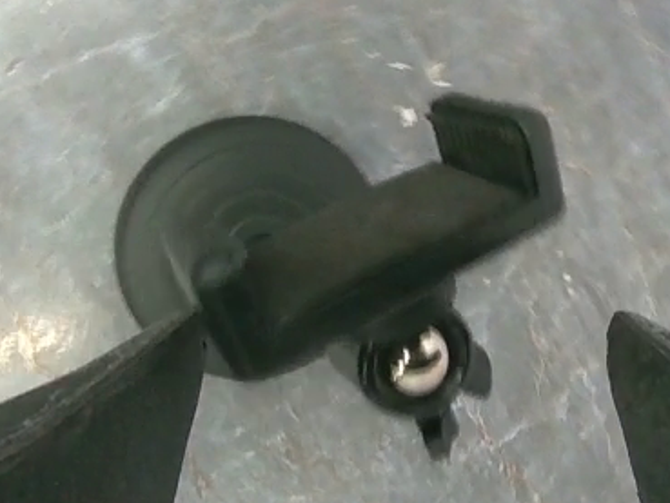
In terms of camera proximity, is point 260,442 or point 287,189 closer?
point 287,189

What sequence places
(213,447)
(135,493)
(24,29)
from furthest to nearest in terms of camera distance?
(213,447) → (24,29) → (135,493)

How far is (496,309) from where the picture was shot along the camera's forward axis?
0.347 m

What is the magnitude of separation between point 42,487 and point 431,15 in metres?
0.280

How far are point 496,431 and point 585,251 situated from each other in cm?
10.2

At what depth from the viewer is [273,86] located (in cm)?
31.1

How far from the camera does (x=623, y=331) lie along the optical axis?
13.5 centimetres

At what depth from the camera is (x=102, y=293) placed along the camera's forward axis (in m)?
0.308

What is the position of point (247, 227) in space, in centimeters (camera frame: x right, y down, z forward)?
(-3.5, -1.0, 29.7)

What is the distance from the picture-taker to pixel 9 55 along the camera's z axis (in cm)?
28.9

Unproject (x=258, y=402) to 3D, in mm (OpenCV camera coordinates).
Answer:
(-34, 68, 328)

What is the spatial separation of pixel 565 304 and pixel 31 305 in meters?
0.246

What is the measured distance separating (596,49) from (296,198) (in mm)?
171

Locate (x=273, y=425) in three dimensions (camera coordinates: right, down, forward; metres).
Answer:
(-0.027, 0.079, 0.331)

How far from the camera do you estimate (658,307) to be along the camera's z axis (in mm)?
368

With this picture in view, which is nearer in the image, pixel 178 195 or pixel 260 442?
pixel 178 195

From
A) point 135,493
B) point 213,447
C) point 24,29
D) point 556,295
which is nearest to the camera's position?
point 135,493

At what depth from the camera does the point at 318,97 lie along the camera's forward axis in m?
0.315

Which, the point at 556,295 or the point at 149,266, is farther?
the point at 556,295

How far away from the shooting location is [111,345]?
31.1 cm

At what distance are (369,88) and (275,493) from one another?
19.1 centimetres

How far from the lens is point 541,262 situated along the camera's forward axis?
34.9cm

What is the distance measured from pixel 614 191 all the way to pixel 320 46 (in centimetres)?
16.7
